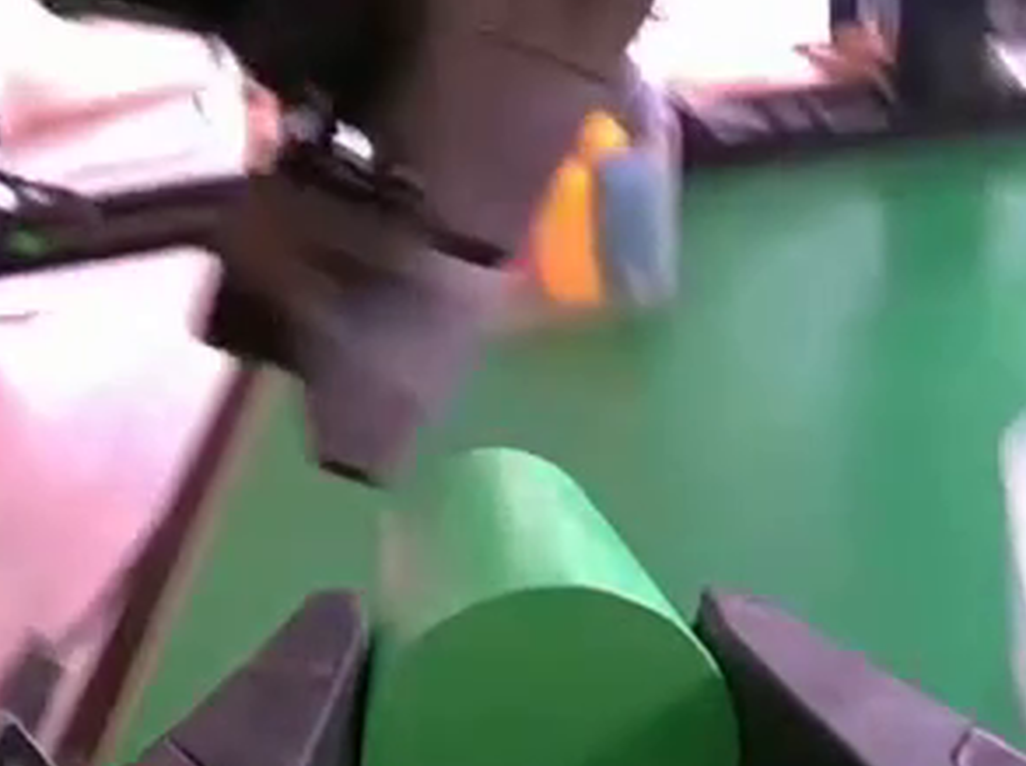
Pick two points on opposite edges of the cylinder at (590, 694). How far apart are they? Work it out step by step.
True size ≈ 2.8 cm
Opposite edges: (369, 694), (730, 694)
Size in pixels = 730 - 369 = 361 px
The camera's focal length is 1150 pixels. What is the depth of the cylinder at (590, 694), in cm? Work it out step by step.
Distance from the camera = focal length · true size / size in pixels = 1150 · 2.8 / 361 = 8.9 cm
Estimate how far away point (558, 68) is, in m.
0.178
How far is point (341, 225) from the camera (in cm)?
21.1
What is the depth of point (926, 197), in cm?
56.7
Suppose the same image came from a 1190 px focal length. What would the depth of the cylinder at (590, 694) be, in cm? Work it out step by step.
Distance from the camera = focal length · true size / size in pixels = 1190 · 2.8 / 361 = 9.2 cm
